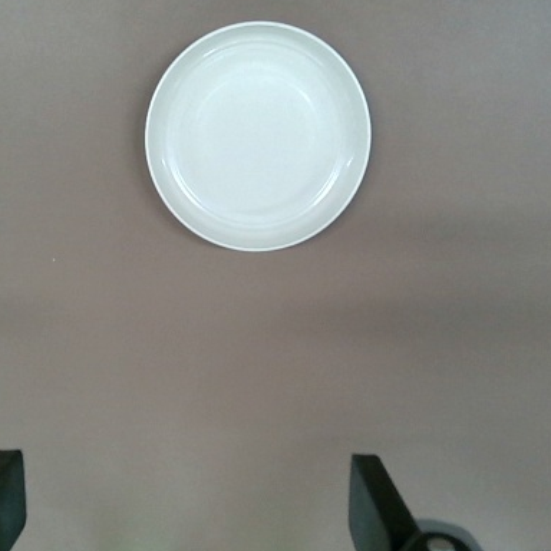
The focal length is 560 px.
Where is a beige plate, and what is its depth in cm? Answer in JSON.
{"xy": [258, 137], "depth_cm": 50.4}
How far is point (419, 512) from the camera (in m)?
0.640
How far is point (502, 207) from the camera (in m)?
0.532
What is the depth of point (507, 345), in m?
0.576
